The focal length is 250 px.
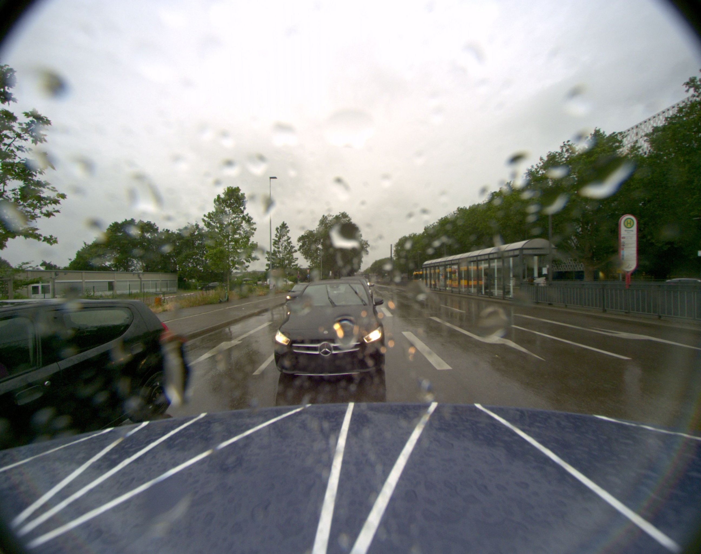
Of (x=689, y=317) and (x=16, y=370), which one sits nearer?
(x=16, y=370)

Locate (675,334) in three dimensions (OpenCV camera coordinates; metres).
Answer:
(7.71, 1.29, 5.87)

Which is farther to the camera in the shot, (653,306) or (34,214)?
(34,214)

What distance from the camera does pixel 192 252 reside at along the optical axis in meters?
53.2

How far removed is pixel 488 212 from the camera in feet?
136

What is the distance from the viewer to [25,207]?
24.2ft

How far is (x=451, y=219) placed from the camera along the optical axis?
188ft

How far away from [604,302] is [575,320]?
3.59ft

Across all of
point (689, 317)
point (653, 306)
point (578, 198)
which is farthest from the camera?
point (578, 198)

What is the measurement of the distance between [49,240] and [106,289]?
43000 millimetres

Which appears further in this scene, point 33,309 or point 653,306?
point 33,309

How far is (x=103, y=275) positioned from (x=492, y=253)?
2100 inches

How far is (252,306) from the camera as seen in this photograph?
573 inches

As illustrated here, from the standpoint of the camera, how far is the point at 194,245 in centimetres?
5622

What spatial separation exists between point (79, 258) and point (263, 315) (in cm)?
7337

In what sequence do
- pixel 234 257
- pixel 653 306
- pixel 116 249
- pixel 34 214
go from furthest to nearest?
pixel 116 249
pixel 234 257
pixel 34 214
pixel 653 306

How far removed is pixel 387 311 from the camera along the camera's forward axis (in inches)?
466

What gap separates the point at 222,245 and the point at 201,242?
151 feet

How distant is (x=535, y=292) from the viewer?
11.2 metres

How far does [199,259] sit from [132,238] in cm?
1502

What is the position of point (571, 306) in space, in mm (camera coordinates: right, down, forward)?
(8368, 1027, 9379)

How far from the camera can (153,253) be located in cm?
5698

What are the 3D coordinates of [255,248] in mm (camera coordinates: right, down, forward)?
(-7882, -2522, 20040)
